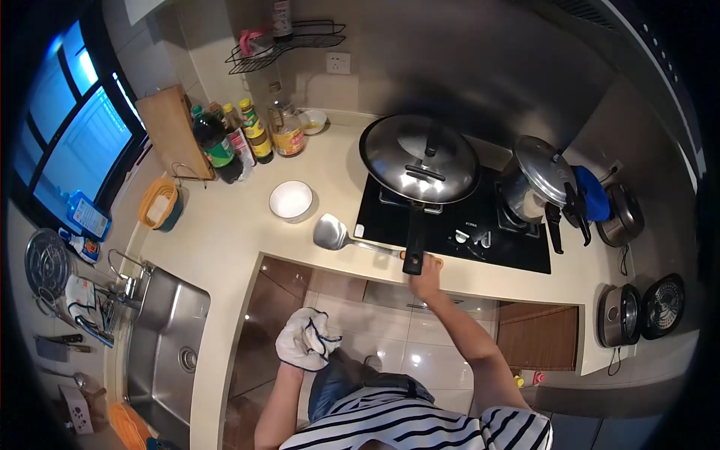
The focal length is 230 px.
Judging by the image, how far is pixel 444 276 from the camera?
622 mm

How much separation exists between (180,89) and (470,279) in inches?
40.19

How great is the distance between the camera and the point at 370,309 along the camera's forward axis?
4.501 feet

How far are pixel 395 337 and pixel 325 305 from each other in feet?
1.516

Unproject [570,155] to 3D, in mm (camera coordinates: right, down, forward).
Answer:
(798, -283, 560)

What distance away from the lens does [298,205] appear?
2.156 ft

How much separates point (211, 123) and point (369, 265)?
2.082ft

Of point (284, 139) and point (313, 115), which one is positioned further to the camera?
point (313, 115)

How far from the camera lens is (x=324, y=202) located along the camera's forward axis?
2.304 feet

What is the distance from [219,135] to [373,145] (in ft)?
1.559

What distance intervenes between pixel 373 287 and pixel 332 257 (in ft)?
2.734

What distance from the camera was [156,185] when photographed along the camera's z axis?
635 mm

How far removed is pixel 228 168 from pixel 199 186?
182mm

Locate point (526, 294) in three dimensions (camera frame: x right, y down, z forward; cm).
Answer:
(60.1, 23.2, 64.7)

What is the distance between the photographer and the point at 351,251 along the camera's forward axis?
25.60 inches

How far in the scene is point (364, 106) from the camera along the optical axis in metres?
0.784

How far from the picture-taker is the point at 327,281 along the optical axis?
1390mm

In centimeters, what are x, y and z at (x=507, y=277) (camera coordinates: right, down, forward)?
(49.7, 16.0, 64.9)

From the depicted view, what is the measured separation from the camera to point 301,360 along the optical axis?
0.402 m
